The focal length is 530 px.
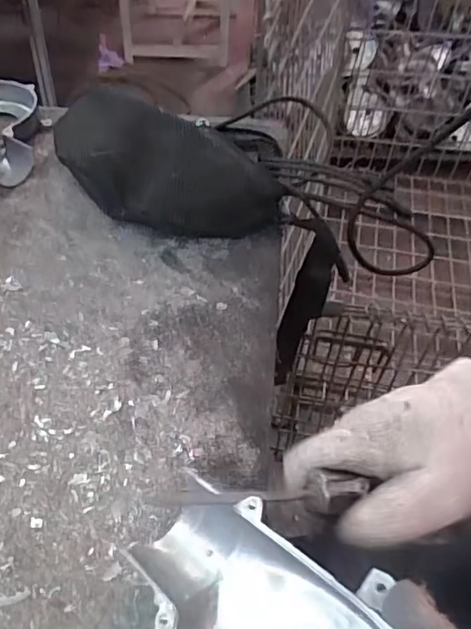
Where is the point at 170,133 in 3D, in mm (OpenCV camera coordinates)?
(-72, -174, 539)

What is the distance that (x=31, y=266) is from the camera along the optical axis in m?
0.488

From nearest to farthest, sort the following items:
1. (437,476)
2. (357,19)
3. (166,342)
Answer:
1. (437,476)
2. (166,342)
3. (357,19)

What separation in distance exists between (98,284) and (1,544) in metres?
0.245

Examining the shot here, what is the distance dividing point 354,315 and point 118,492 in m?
0.595

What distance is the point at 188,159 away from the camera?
51.3cm

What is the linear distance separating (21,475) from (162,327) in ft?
0.552

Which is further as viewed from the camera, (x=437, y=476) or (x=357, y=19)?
(x=357, y=19)

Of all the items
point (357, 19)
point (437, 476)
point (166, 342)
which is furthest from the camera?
point (357, 19)

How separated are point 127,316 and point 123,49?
2375mm

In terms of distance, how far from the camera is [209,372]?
16.52 inches

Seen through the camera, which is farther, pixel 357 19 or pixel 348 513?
pixel 357 19

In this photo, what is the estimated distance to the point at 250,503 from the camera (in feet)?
0.879

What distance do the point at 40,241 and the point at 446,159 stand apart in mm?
1467

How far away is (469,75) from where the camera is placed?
1.675 meters

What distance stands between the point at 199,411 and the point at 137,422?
0.156 feet

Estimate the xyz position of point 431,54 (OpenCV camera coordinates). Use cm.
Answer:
(53.1, -72.0, 168.8)

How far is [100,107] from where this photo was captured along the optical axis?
565mm

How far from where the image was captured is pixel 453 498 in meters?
0.285

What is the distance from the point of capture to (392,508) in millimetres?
285

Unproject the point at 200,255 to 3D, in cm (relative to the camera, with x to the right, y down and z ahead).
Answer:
(-4.0, -5.1, 51.6)

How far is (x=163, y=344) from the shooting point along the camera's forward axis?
43.4 cm
